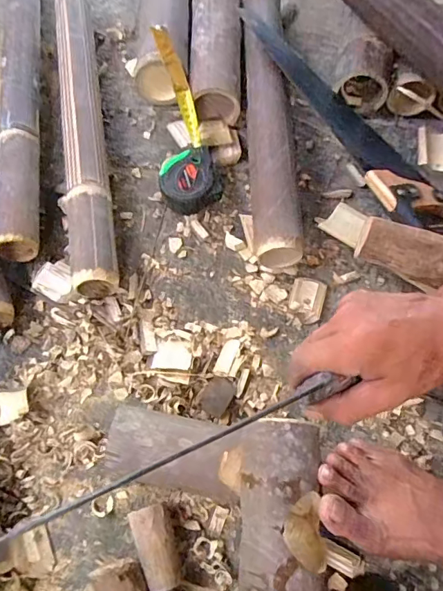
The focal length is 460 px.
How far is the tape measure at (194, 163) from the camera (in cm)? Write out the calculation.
Edge pixels: (152, 26), (211, 204)
True size ~ 26.5 cm
Size in the image = sqrt((211 - 152)**2 + (204 - 26)**2) = 188 px
Depth = focal length * true size / size in the image = 460 * 26.5 / 188 = 64.8 cm
